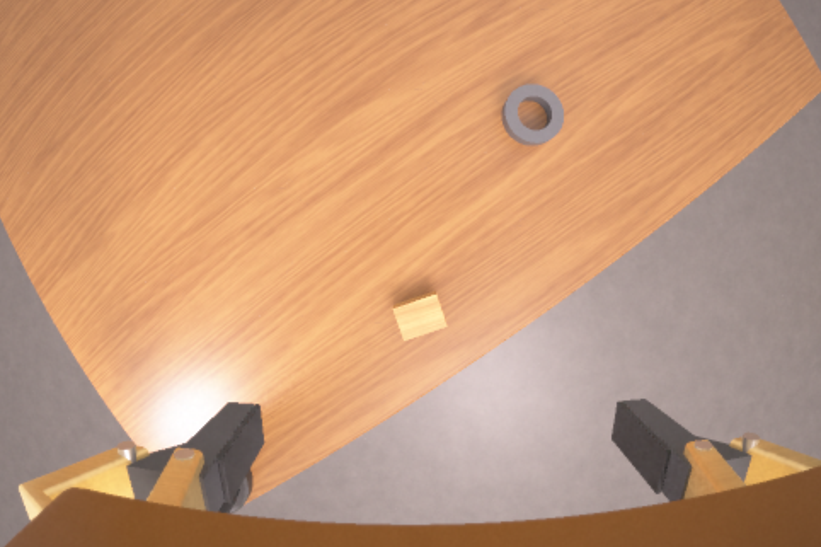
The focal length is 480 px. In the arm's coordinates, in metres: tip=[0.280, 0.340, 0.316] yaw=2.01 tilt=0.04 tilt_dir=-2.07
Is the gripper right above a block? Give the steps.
Block: pixel (419, 316)
Going straight down, the gripper lands at: (426, 281)
Gap right in the picture ≈ -0.005 m
Gap up in the picture ≈ -0.027 m
Picture right, in the arm's axes = (cos(yaw), sin(yaw)) = (cos(2.01), sin(2.01)) = (-0.425, 0.905)
Picture up, in the arm's axes = (-sin(yaw), cos(yaw)) = (-0.905, -0.425)
Move = gap right × picture right + gap up × picture up = -0.005 × (-0.425, 0.905) + (-0.027) × (-0.905, -0.425) = (0.027, 0.007) m
Goal = tip + move = (0.280, 0.340) + (0.027, 0.007) = (0.307, 0.347) m
Distance to move = √(0.027² + 0.007²) = 0.028 m
Lined up (within 0.02 m)? 0.028 ≥ 0.02, so no
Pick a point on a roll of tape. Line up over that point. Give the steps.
Roll of tape: pixel (545, 103)
Going straight down, the gripper lands at: (426, 281)
Gap right in the picture ≈ 0.108 m
Gap up in the picture ≈ 0.165 m
Picture right, in the arm's axes = (cos(yaw), sin(yaw)) = (cos(2.01), sin(2.01)) = (-0.425, 0.905)
Picture up, in the arm's axes = (-sin(yaw), cos(yaw)) = (-0.905, -0.425)
Move = gap right × picture right + gap up × picture up = 0.108 × (-0.425, 0.905) + 0.165 × (-0.905, -0.425) = (-0.195, 0.028) m
Goal = tip + move = (0.280, 0.340) + (-0.195, 0.028) = (0.085, 0.368) m
Distance to move = √((-0.195)² + 0.028²) = 0.197 m
Lined up to begin with (within 0.02 m)? 0.197 ≥ 0.02, so no
